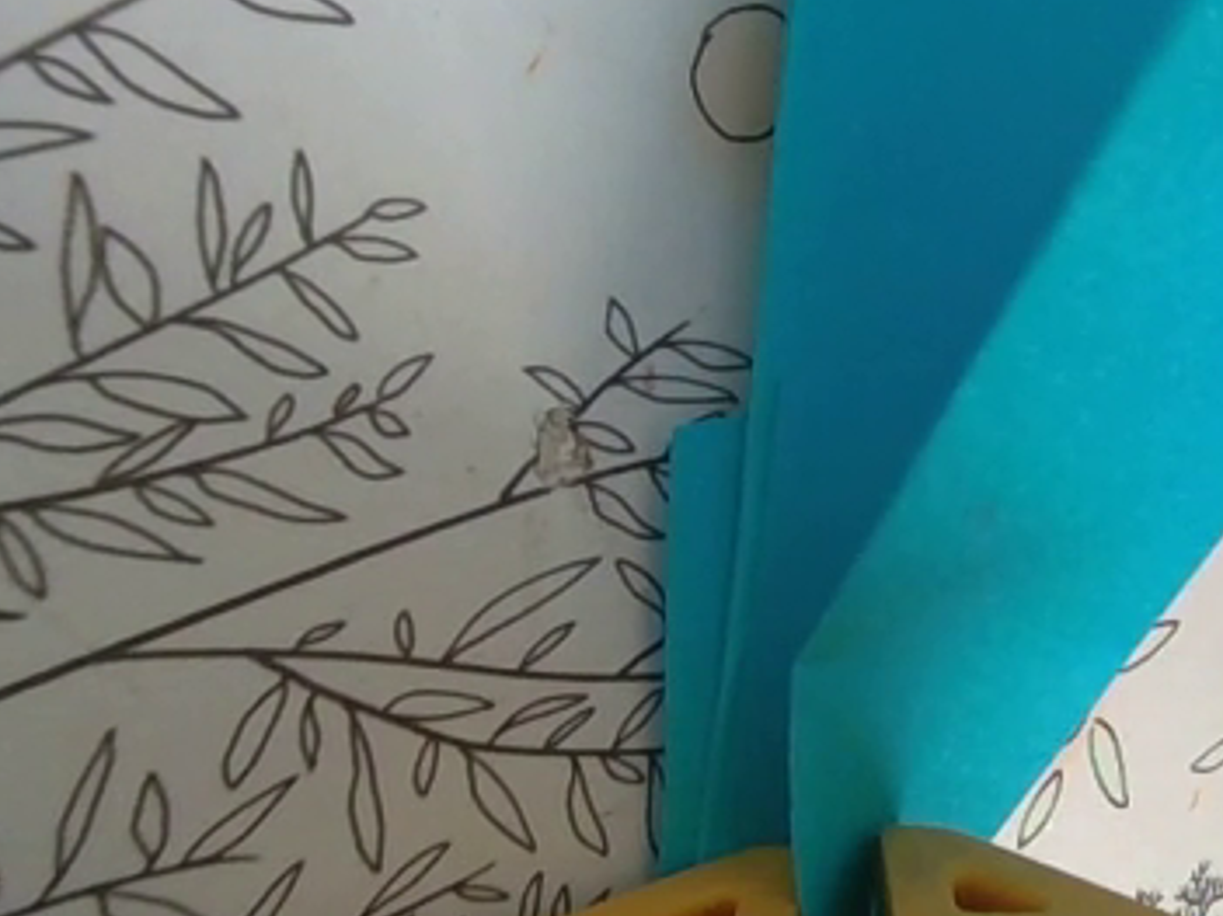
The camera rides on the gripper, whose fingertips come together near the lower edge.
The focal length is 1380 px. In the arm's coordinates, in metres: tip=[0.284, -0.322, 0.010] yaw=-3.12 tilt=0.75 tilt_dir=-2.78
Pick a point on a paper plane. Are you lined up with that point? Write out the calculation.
Paper plane: at (1109, 12)
Spot straight below the gripper: (807, 879)
Offset right in the picture ≈ 0.005 m
Offset up in the picture ≈ 0.058 m
Picture right, in the arm's axes = (cos(yaw), sin(yaw)) = (cos(-3.12), sin(-3.12)) = (-1.000, -0.022)
Picture up, in the arm's axes = (-sin(yaw), cos(yaw)) = (0.022, -1.000)
Move = offset right × picture right + offset up × picture up = 0.005 × (-1.000, -0.022) + 0.058 × (0.022, -1.000) = (-0.004, -0.058) m
New position = tip + move = (0.284, -0.322) + (-0.004, -0.058) = (0.280, -0.380) m
Distance to move = √((-0.004)² + (-0.058)²) = 0.058 m
Lined up (within 0.02 m)? 0.058 ≥ 0.02, so no
